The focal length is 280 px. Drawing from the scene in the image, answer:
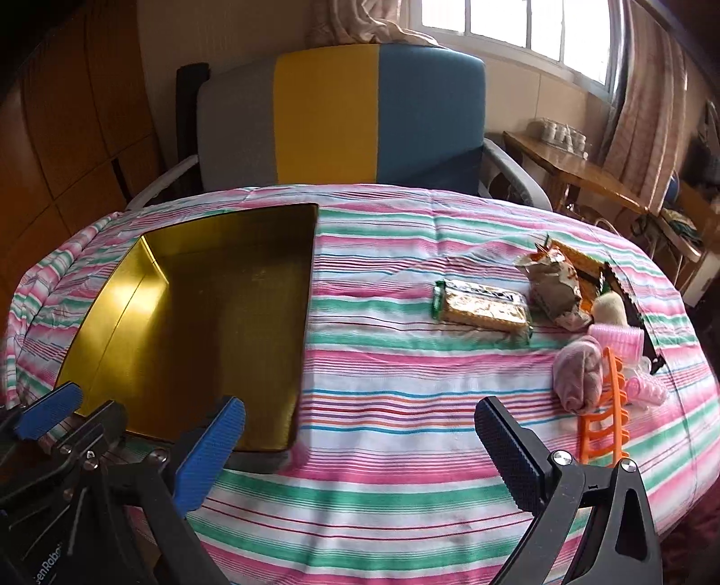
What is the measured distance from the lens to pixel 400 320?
26.2 centimetres

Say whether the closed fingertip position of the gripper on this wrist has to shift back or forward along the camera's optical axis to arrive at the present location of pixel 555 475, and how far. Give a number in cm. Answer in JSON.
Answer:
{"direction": "back", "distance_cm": 7.4}

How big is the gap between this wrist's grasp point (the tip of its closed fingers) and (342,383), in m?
0.092

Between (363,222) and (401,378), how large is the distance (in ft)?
0.782

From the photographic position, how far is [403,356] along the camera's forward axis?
0.769 ft

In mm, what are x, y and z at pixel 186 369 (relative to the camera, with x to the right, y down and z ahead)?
(-167, 51, 228)

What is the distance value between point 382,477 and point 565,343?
23.1 cm

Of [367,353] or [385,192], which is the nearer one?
[367,353]

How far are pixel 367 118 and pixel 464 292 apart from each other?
32.33 inches

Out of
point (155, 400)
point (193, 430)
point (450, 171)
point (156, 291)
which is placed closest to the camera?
point (193, 430)

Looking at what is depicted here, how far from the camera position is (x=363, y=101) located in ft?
2.379

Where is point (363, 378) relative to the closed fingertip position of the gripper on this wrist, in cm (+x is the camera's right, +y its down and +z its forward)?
(0.3, 1.4, 9.2)

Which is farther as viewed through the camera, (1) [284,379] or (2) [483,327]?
(2) [483,327]

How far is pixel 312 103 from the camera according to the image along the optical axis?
0.744m

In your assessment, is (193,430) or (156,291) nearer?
(193,430)

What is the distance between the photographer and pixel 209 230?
0.320 meters

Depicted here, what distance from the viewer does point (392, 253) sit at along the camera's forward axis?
0.330m

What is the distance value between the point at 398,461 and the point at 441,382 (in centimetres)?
7.5

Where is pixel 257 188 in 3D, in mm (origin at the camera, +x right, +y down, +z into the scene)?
(-202, -253, 481)

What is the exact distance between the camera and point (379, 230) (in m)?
0.363

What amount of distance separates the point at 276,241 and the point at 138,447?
290 mm

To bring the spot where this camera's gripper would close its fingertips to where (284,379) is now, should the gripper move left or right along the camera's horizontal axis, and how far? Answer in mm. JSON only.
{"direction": "left", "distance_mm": 64}

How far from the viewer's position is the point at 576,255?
0.275 meters

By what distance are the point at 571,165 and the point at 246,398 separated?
1.142 meters

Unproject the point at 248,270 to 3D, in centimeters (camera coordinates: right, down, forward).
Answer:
(-13.3, -5.6, 31.3)

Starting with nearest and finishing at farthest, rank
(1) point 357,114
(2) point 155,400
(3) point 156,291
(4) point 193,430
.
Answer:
(4) point 193,430
(2) point 155,400
(3) point 156,291
(1) point 357,114

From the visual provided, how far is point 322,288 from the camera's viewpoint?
11.42 inches
